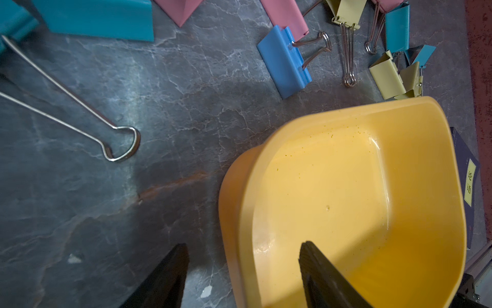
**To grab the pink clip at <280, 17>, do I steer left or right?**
Right.

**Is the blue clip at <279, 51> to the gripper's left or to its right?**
Should be right.

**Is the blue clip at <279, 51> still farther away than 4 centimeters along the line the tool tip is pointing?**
Yes.

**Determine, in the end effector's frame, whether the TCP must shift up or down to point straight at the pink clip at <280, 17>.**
Move up.

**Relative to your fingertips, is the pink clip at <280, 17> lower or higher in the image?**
In the image, the pink clip at <280, 17> appears higher than the fingertips.

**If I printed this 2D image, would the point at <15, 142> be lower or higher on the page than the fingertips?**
The point at <15, 142> is higher in the 2D image.

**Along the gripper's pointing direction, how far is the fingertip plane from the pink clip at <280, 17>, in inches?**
I'd say 5.1 inches.

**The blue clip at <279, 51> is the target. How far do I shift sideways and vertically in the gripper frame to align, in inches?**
You'd move 1.1 inches right and 3.7 inches up.

